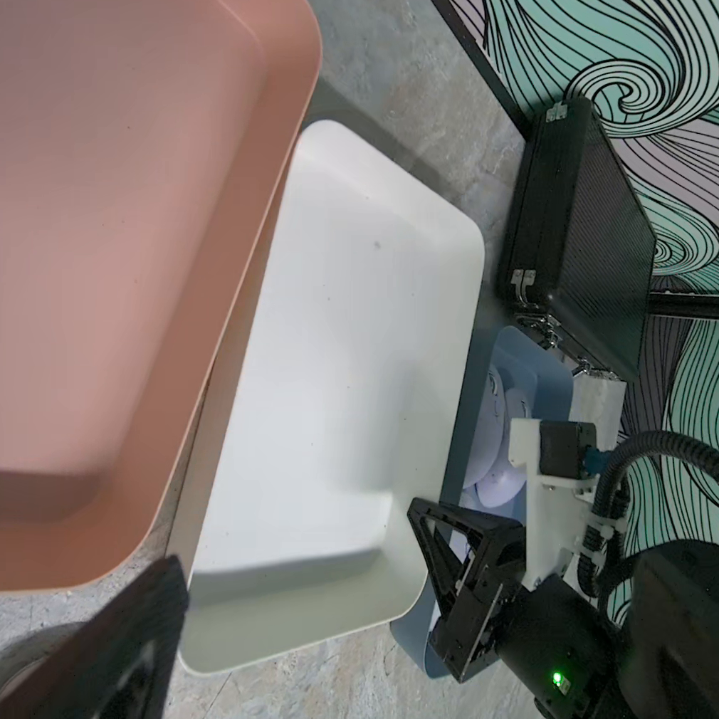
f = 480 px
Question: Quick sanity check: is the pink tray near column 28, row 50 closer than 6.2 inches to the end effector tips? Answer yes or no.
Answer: no

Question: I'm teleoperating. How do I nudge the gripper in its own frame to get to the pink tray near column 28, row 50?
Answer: left: 6.0 inches / up: 3.4 inches / forward: 6.1 inches

